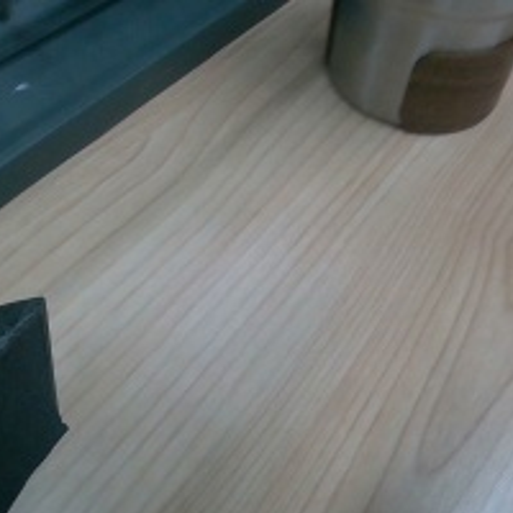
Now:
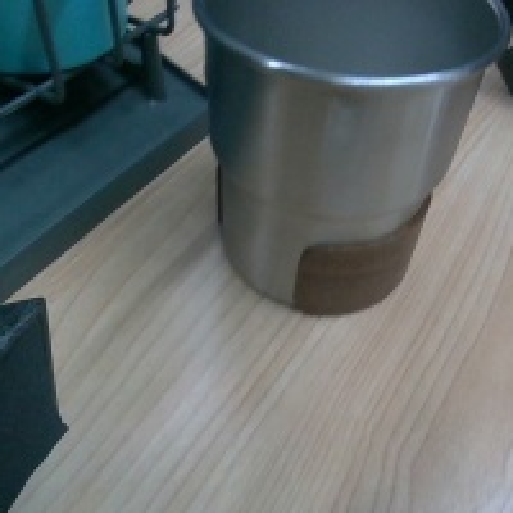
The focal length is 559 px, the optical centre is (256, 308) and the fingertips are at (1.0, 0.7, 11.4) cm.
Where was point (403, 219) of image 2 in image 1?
[507, 34]
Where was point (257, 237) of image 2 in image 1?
[373, 48]
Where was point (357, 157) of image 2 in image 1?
out of view
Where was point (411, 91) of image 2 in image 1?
out of view
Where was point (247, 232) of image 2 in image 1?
[362, 45]
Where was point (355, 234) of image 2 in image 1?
[465, 41]
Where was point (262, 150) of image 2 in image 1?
out of view
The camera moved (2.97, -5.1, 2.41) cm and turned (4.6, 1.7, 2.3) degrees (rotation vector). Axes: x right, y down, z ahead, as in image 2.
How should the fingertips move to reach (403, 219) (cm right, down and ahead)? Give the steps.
Match in image 1: (507, 34)
Lens distortion: small
With the camera's turn undone = (507, 34) rotated by (-4.6, -1.7, -2.3) degrees = (469, 82)
Shift in y = 82 - 219 = -137 px
Pixels from centre = 82 - 308 = -226 px
Depth = (focal length * move down - pixels from centre * move ahead) / shift = (559 * (-5.1) - (-226) * 2.41) / (-137) = (-2850.9 - (-544.66)) / (-137) = -2306.24 / (-137) = 16.8 cm
Right of the camera = (x - centre x) * depth / focal length = (403 - 256) * 16.8 / 559 = 4.4 cm
Down from the camera = (y - centre y) * depth / focal length = (219 - 308) * 16.8 / 559 = -2.7 cm
Offset = (right, down, depth) - fingertips = (4.4, -2.7, 16.8) - (1.0, 0.7, 11.4) = (3.4, -3.4, 5.4) cm
Between the fingers? no
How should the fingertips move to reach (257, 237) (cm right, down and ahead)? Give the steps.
Match in image 1: (373, 48)
Lens distortion: small
With the camera's turn undone = (373, 48) rotated by (-4.6, -1.7, -2.3) degrees = (343, 98)
Shift in y = 98 - 237 = -139 px
Pixels from centre = 98 - 308 = -210 px
Depth = (focal length * move down - pixels from centre * move ahead) / shift = (559 * (-5.1) - (-210) * 2.41) / (-139) = (-2850.9 - (-506.1)) / (-139) = -2344.8 / (-139) = 16.9 cm
Right of the camera = (x - centre x) * depth / focal length = (257 - 256) * 16.9 / 559 = 0.0 cm
Down from the camera = (y - centre y) * depth / focal length = (237 - 308) * 16.9 / 559 = -2.1 cm
Offset = (right, down, depth) - fingertips = (0.0, -2.1, 16.9) - (1.0, 0.7, 11.4) = (-1.0, -2.8, 5.5) cm
Between the fingers? no
